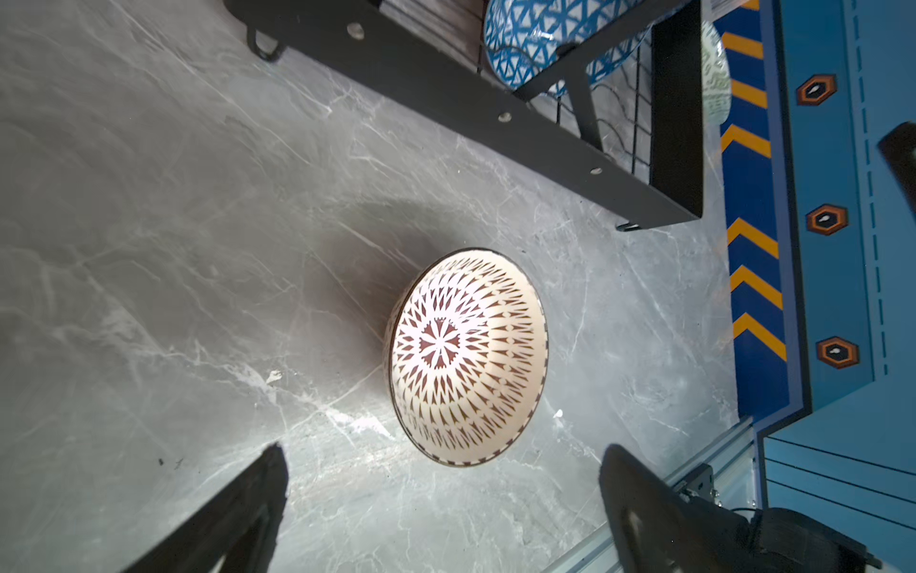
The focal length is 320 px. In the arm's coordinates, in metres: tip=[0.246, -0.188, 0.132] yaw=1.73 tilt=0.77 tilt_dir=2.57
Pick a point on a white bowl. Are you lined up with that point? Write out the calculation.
White bowl: at (468, 357)
Spot straight below the gripper: (334, 384)
Error right in the picture ≈ 0.090 m
Error up in the picture ≈ 0.010 m
Picture right, in the arm's axes = (cos(yaw), sin(yaw)) = (cos(1.73), sin(1.73)) = (-0.159, 0.987)
Picture up, in the arm's axes = (-sin(yaw), cos(yaw)) = (-0.987, -0.159)
Move = error right · picture right + error up · picture up = 0.090 · (-0.159, 0.987) + 0.010 · (-0.987, -0.159) = (-0.024, 0.087) m
Target = tip + move = (0.246, -0.188) + (-0.024, 0.087) = (0.222, -0.101) m
Length of the move = √((-0.024)² + 0.087²) = 0.090 m
Lined up (within 0.02 m)? 0.090 ≥ 0.02, so no
